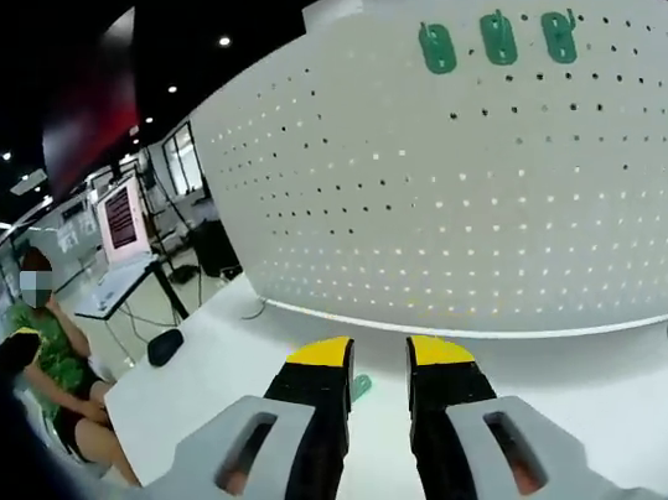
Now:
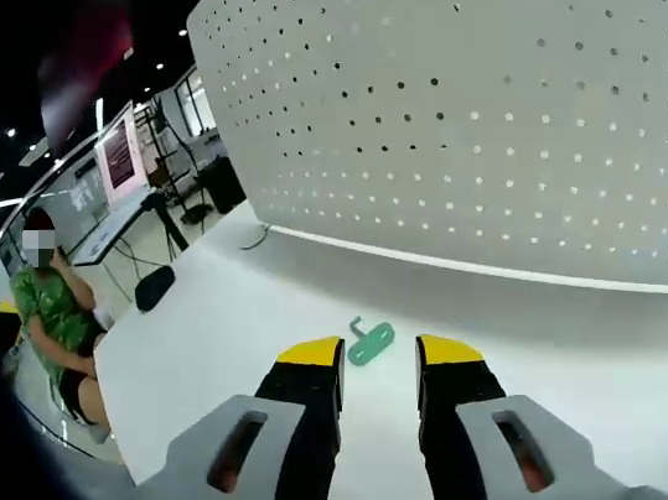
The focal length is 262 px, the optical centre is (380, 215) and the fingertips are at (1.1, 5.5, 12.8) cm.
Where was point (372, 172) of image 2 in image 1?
[359, 249]
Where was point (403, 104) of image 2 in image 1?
[384, 197]
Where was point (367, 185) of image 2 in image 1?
[355, 259]
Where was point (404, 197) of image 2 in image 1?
[388, 268]
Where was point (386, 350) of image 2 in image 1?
[368, 394]
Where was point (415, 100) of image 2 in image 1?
[392, 194]
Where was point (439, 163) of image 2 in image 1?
[414, 240]
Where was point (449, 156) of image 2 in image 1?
[421, 235]
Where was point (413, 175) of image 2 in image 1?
[394, 250]
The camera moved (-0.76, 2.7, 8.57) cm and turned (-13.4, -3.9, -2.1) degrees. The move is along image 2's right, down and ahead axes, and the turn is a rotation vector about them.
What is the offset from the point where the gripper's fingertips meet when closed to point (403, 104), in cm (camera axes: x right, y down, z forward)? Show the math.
Same point in image 1: (384, 197)
Lens distortion: too large to triangulate
Depth ≈ 18.3 cm
Right of the camera ≈ 1.7 cm
Down from the camera ≈ -8.3 cm
From the fingertips = (right, down, depth) - fingertips = (1.7, -8.3, 18.3) - (1.1, 5.5, 12.8) = (0.6, -13.8, 5.5) cm
Between the fingers? no
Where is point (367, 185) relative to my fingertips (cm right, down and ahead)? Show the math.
Same point in image 1: (355, 259)
Lens distortion: too large to triangulate
Depth ≈ 24.9 cm
Right of the camera = (x - centre x) × depth / focal length = (367 - 380) × 24.9 / 262 = -1.2 cm
Down from the camera = (y - centre y) × depth / focal length = (185 - 215) × 24.9 / 262 = -2.9 cm
From the fingertips = (right, down, depth) - fingertips = (-1.2, -2.9, 24.9) - (1.1, 5.5, 12.8) = (-2.3, -8.4, 12.1) cm
Between the fingers? no
